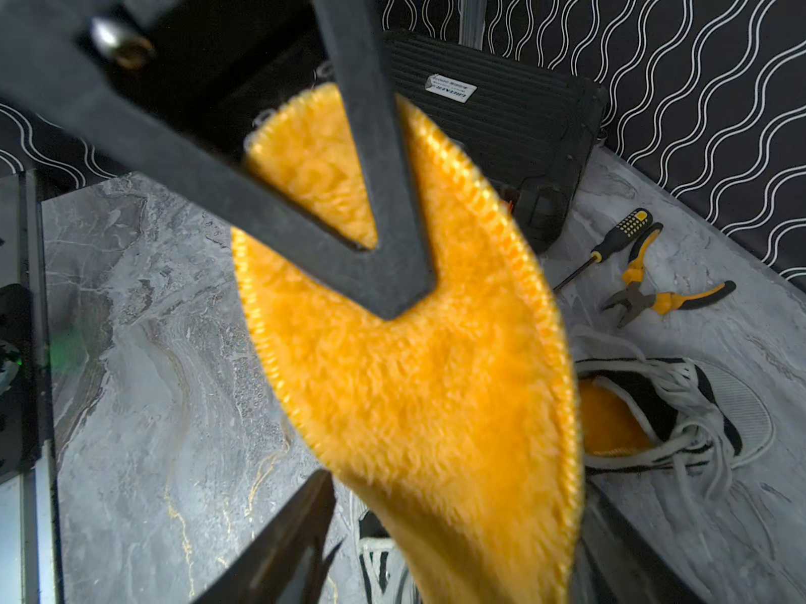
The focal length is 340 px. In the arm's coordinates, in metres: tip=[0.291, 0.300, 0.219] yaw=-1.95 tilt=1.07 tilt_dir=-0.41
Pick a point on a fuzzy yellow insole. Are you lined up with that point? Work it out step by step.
Fuzzy yellow insole: at (431, 403)
Spot straight below the gripper: (451, 488)
Gap right in the picture ~ -0.006 m
Gap up in the picture ~ 0.014 m
Picture right, in the arm's axes = (cos(yaw), sin(yaw)) = (cos(-1.95), sin(-1.95)) = (-0.370, -0.929)
Picture up, in the arm's axes = (-sin(yaw), cos(yaw)) = (0.929, -0.370)
Move = gap right * picture right + gap up * picture up = -0.006 * (-0.370, -0.929) + 0.014 * (0.929, -0.370) = (0.015, 0.000) m
Goal = tip + move = (0.291, 0.300) + (0.015, 0.000) = (0.306, 0.300) m
Length of the move = sqrt(0.015**2 + 0.000**2) = 0.015 m
Lined up (within 0.02 m)? 0.015 < 0.02, so yes
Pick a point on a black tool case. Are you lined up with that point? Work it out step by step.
Black tool case: at (526, 122)
Spot straight below the gripper: (451, 488)
Gap right in the picture ~ 0.101 m
Gap up in the picture ~ 0.399 m
Picture right, in the arm's axes = (cos(yaw), sin(yaw)) = (cos(-1.95), sin(-1.95)) = (-0.370, -0.929)
Picture up, in the arm's axes = (-sin(yaw), cos(yaw)) = (0.929, -0.370)
Move = gap right * picture right + gap up * picture up = 0.101 * (-0.370, -0.929) + 0.399 * (0.929, -0.370) = (0.333, -0.241) m
Goal = tip + move = (0.291, 0.300) + (0.333, -0.241) = (0.624, 0.059) m
Length of the move = sqrt(0.333**2 + (-0.241)**2) = 0.411 m
Lined up (within 0.02 m)? 0.411 >= 0.02, so no
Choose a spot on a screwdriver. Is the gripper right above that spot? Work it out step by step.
Screwdriver: at (623, 233)
Spot straight below the gripper: (451, 488)
Gap right in the picture ~ 0.217 m
Gap up in the picture ~ 0.276 m
Picture right, in the arm's axes = (cos(yaw), sin(yaw)) = (cos(-1.95), sin(-1.95)) = (-0.370, -0.929)
Picture up, in the arm's axes = (-sin(yaw), cos(yaw)) = (0.929, -0.370)
Move = gap right * picture right + gap up * picture up = 0.217 * (-0.370, -0.929) + 0.276 * (0.929, -0.370) = (0.176, -0.304) m
Goal = tip + move = (0.291, 0.300) + (0.176, -0.304) = (0.467, -0.004) m
Length of the move = sqrt(0.176**2 + (-0.304)**2) = 0.351 m
Lined up (within 0.02 m)? 0.351 >= 0.02, so no
